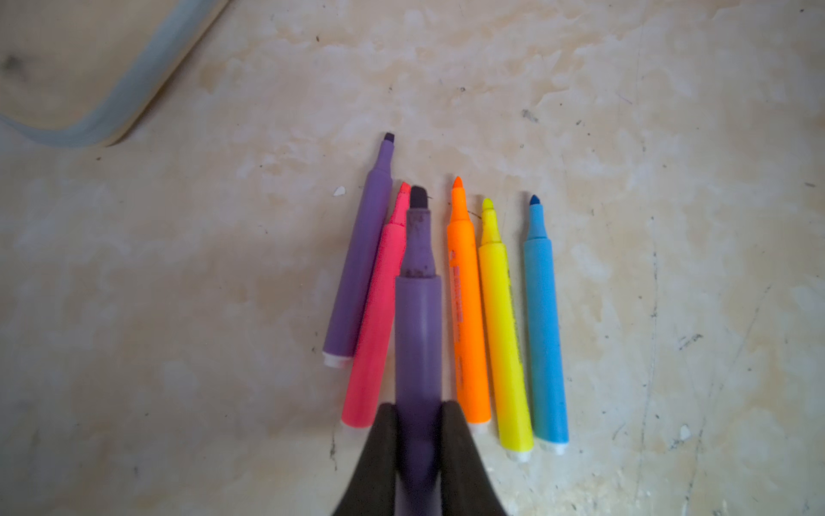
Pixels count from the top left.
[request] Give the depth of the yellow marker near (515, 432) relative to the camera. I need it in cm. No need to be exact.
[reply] 14 centimetres
